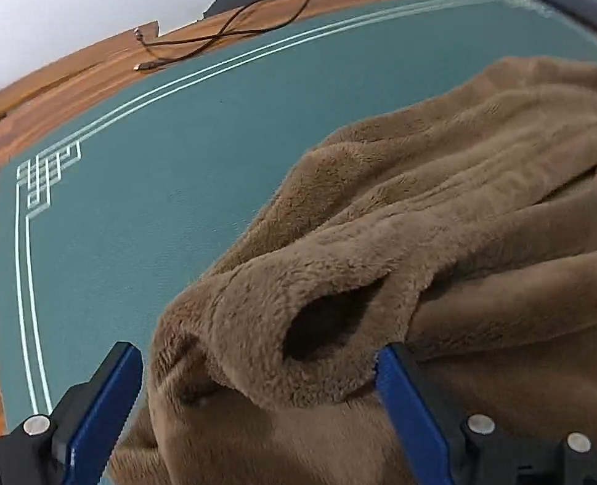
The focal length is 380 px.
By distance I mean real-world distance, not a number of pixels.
How far from the spot at pixel [180, 329] is the spot at pixel [85, 413]?
Answer:
Around 68 millimeters.
What's the camera's distance to the spot at pixel [189, 435]?
Answer:
Around 128 millimeters.
From where the camera sits, does the spot at pixel [344, 267] lie nearer than the spot at pixel [85, 413]?
Answer:
Nope.
Depth estimate for the spot at pixel [385, 452], please.
Answer:
Around 125 millimeters.
I'd like the distance from the camera to the spot at pixel [180, 329].
Answer:
Around 136 millimeters.
What's the camera depth reading for the spot at pixel [543, 271]?
Answer:
Around 140 millimeters.
200 millimeters: is the spot at pixel [568, 373] farther than that from the camera?
Answer:
Nope.
I'd like to know the distance between the spot at pixel [189, 435] and the spot at pixel [344, 267].
Answer:
Around 87 millimeters.
